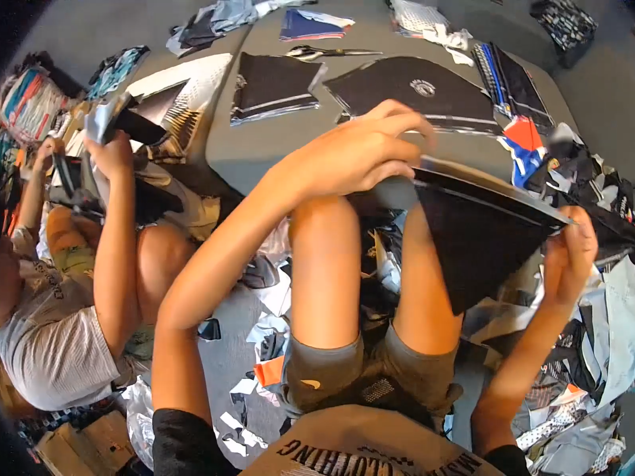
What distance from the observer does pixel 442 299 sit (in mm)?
308

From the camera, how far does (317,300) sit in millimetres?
331

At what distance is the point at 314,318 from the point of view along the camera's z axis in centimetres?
33.4

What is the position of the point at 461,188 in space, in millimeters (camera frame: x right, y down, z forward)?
(147, -52, 216)

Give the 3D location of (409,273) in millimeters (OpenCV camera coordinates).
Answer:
(138, 54, 346)

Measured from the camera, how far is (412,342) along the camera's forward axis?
337mm

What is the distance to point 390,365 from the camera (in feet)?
1.233

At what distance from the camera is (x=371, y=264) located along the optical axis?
2.438ft

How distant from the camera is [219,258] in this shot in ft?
0.755

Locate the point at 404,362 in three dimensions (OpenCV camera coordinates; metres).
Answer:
(0.142, 0.207, 0.349)

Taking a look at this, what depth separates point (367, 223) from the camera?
2.371ft

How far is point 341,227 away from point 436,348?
0.237 meters

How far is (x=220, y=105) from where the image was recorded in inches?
20.31
